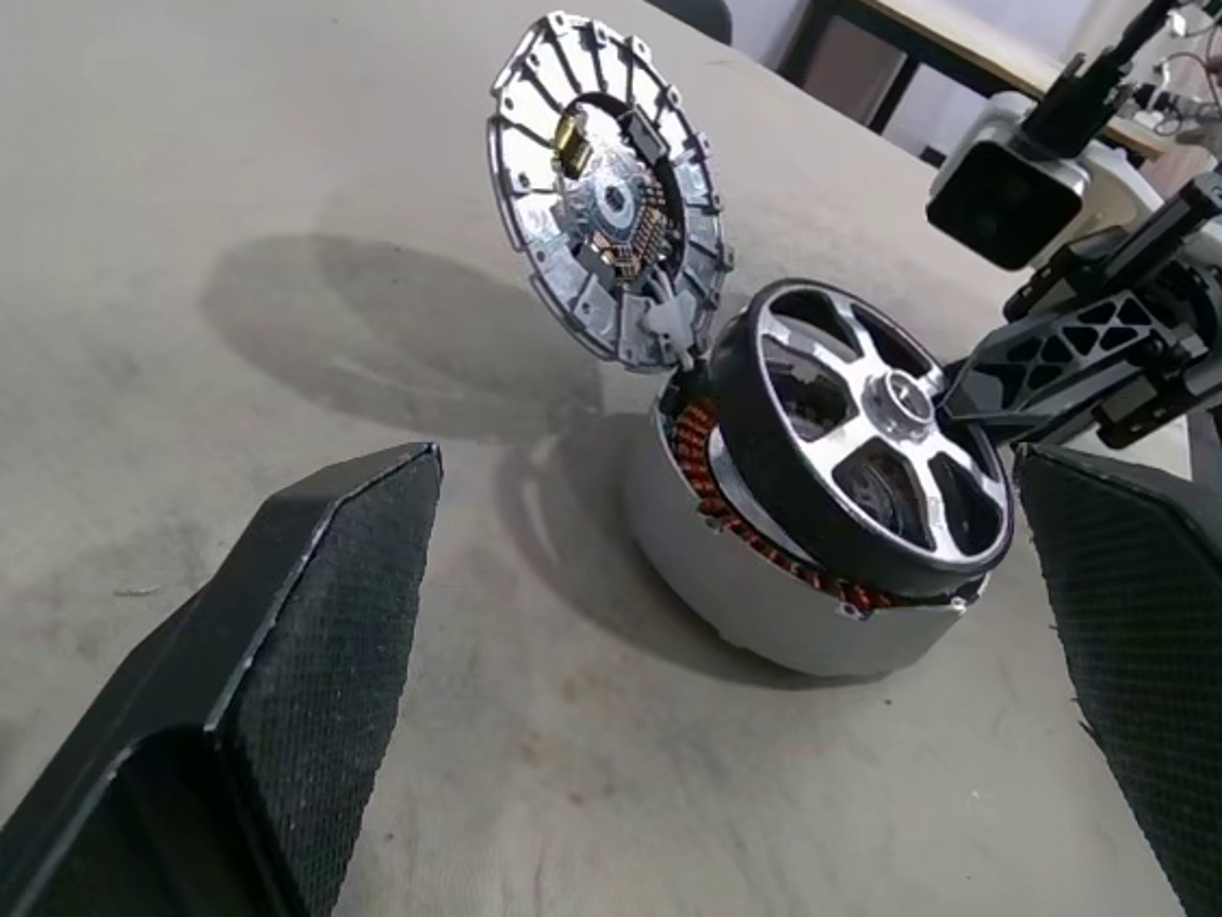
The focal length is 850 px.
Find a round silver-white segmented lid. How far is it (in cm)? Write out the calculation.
Pixel: (609, 220)
Edges: (564, 14), (648, 371)
Apparent span = sqrt((648 - 564)^2 + (371 - 14)^2) = 367 px
Actual span: about 7.9 cm
Distance from the camera = focal length * actual span / apparent span = 850 * 7.9 / 367 = 18.3 cm
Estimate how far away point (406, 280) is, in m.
0.247
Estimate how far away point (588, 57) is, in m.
0.188
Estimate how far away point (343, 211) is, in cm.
26.4
